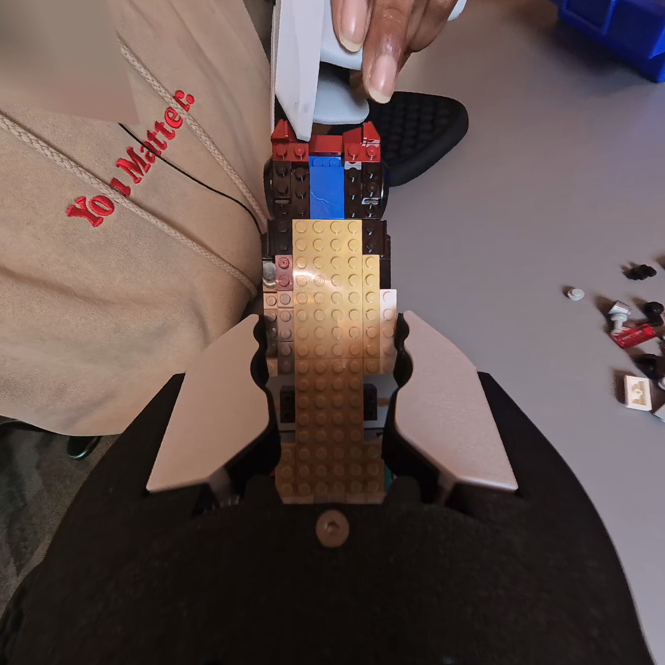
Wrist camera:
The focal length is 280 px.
- Estimate depth: point (539, 525). Don't use digits.
- Fifty-three millimetres
- Estimate depth: point (624, 189). Don't use digits.
- One hundred ninety-six millimetres
- Estimate depth: point (135, 457). Don't use digits.
- Sixty-five millimetres
